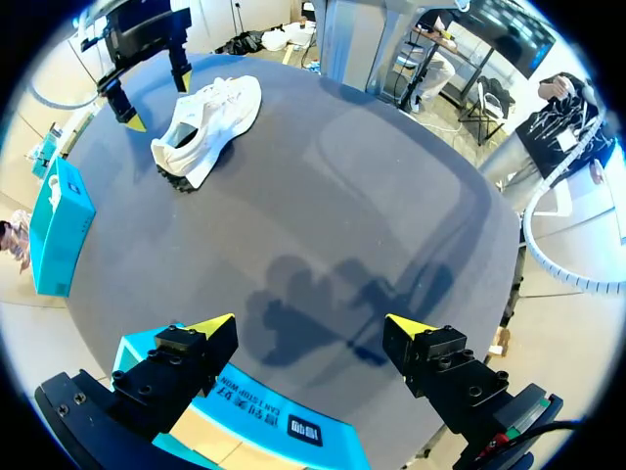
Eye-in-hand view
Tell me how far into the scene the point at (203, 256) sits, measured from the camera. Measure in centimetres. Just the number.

31.3

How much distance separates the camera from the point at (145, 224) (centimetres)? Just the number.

31.8

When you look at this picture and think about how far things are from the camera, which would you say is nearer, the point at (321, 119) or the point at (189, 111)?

point at (189, 111)

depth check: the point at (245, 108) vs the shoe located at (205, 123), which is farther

point at (245, 108)

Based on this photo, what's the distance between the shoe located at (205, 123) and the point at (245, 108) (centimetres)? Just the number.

10.7

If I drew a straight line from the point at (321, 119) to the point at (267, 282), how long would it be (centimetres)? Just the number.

33.7

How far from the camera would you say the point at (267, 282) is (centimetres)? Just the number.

31.0

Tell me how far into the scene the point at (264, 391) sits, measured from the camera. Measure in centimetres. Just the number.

25.6

